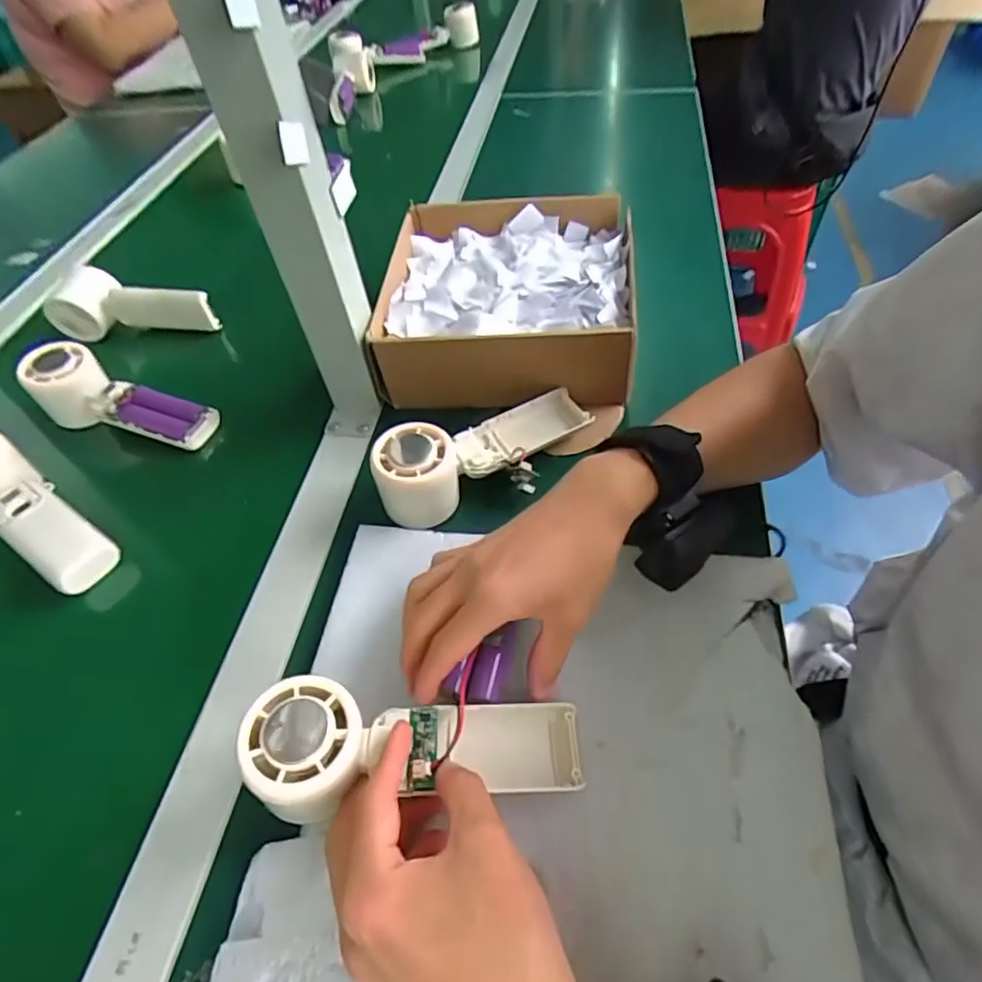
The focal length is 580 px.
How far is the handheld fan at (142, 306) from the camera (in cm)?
57.7
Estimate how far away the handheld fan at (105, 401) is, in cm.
50.7
